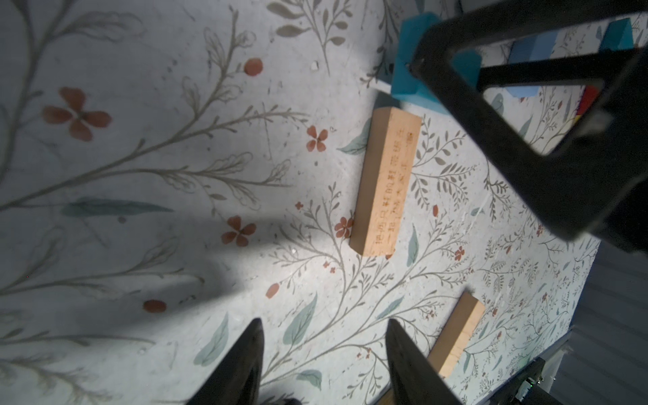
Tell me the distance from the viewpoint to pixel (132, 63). about 0.071 m
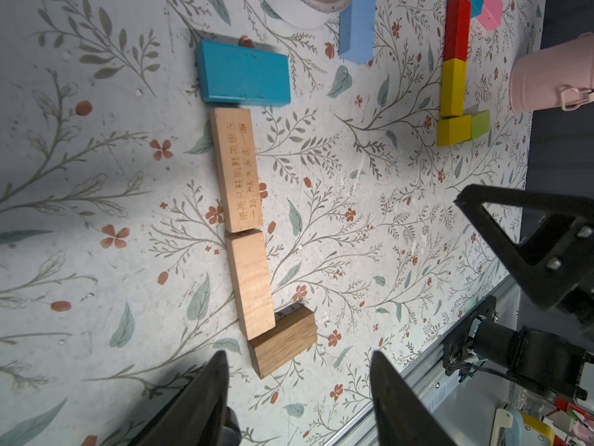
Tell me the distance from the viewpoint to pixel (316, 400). about 0.258 m
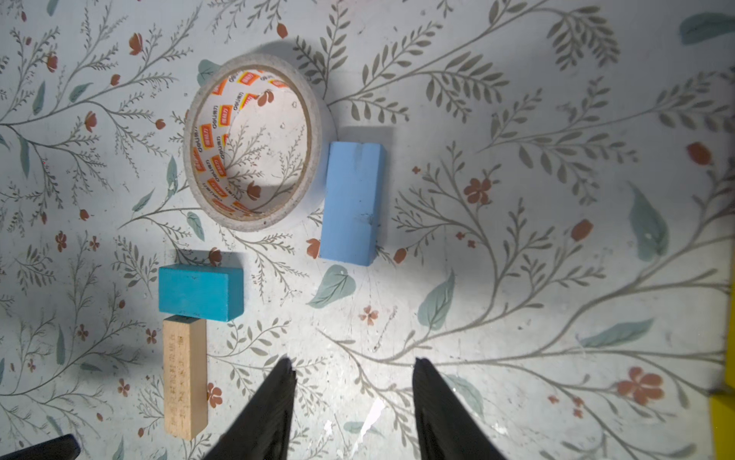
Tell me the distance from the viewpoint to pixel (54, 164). about 0.239 m
